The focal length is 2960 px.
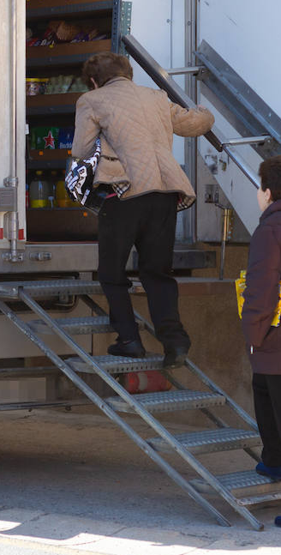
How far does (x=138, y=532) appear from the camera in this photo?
1372 cm

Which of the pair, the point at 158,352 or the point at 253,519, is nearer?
the point at 253,519

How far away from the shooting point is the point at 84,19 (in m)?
19.7

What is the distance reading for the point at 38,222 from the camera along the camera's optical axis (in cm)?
2026

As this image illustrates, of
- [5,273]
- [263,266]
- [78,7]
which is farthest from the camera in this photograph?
[78,7]

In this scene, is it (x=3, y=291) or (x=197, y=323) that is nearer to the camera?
(x=3, y=291)

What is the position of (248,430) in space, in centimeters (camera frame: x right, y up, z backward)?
(56, -78, -1519)

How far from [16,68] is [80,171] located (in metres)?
0.72

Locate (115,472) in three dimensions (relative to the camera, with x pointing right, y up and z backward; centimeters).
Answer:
(-15, -113, -1721)

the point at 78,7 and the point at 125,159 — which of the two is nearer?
the point at 125,159

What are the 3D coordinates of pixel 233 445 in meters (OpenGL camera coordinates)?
(0.46, -0.83, -14.66)

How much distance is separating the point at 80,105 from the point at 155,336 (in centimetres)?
131

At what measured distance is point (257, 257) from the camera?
13586 millimetres

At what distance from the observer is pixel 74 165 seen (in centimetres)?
1571

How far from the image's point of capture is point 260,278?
1352cm

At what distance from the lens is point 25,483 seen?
54.1 ft

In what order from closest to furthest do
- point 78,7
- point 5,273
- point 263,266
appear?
1. point 263,266
2. point 5,273
3. point 78,7

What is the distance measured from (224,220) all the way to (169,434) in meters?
3.35

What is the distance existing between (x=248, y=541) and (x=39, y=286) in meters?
2.82

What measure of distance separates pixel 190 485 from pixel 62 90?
6.11 meters

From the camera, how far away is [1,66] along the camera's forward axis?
1577cm

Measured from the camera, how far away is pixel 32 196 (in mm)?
20215

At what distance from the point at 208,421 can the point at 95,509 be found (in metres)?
5.98
